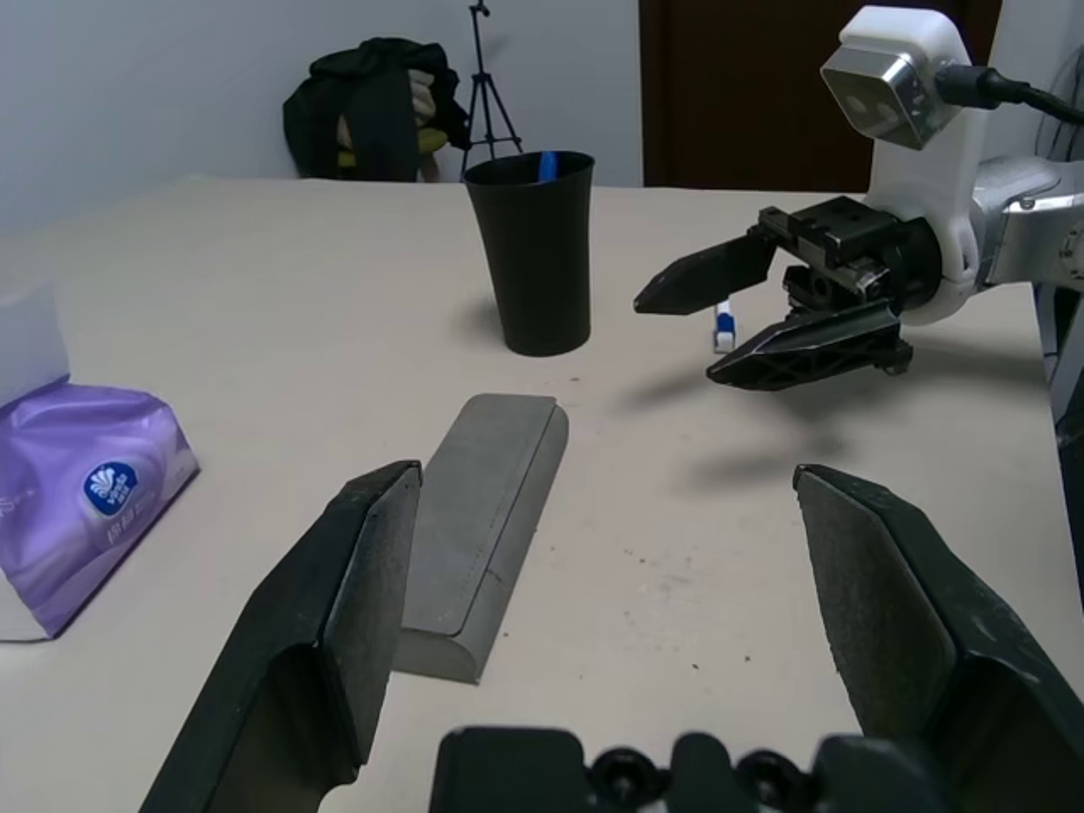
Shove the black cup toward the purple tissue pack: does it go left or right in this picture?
Left
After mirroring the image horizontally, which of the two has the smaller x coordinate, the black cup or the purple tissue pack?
The black cup
